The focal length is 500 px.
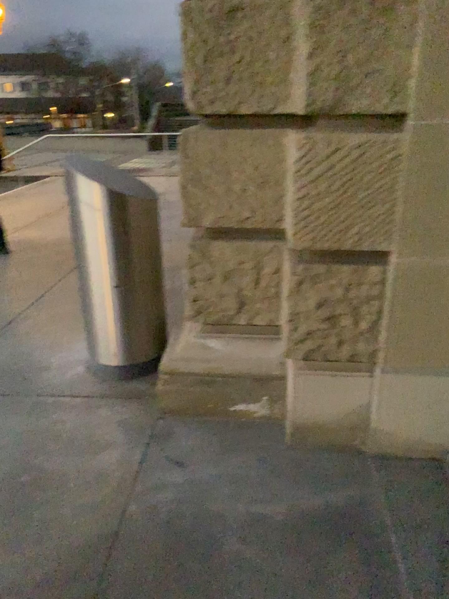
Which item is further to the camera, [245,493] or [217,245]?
[217,245]

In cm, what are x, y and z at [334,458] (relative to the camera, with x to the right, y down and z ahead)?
(51, 77, 230)

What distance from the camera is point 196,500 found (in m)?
2.06

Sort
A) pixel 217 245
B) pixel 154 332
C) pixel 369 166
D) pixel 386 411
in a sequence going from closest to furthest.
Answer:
1. pixel 369 166
2. pixel 386 411
3. pixel 217 245
4. pixel 154 332

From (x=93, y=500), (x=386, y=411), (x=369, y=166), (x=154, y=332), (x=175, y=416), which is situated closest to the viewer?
(x=369, y=166)

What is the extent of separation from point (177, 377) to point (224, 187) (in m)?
0.99

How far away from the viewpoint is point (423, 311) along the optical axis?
2.04m

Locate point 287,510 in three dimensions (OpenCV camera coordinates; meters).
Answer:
(0.26, 0.88, 2.01)

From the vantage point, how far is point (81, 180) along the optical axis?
2652 mm

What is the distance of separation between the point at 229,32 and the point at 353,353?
1.46 meters

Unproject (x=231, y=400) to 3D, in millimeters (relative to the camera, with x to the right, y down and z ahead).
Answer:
(41, 553, 2566)

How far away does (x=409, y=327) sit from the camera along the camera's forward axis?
207 centimetres

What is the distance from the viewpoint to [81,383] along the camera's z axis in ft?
9.66

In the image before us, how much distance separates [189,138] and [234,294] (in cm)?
78

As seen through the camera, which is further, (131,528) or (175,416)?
(175,416)

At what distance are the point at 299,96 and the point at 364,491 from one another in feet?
5.32

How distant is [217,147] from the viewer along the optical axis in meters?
2.26

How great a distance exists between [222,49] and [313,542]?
201cm

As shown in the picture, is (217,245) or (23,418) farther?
(23,418)

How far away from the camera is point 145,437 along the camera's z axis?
8.04 feet

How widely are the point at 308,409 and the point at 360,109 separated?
132 centimetres

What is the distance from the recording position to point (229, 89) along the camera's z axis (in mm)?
2160

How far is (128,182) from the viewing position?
9.30ft
